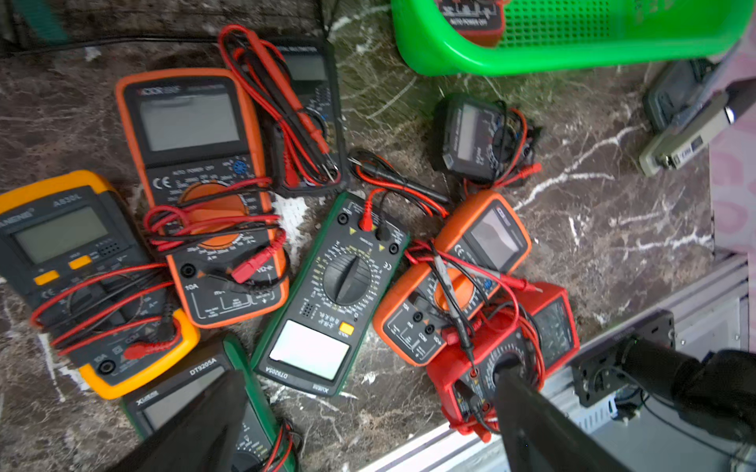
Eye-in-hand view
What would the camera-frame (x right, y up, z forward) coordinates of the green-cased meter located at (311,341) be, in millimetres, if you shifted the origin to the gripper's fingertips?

(-51, -38, 140)

